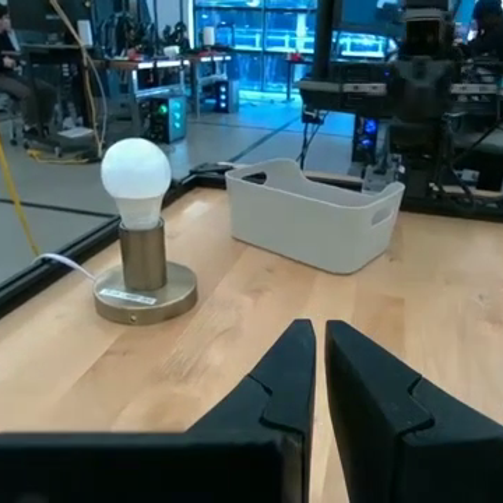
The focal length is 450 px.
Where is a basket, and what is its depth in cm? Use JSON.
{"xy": [323, 224], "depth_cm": 48.6}
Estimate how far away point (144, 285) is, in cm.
42.5
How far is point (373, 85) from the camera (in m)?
1.045
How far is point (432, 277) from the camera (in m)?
0.519
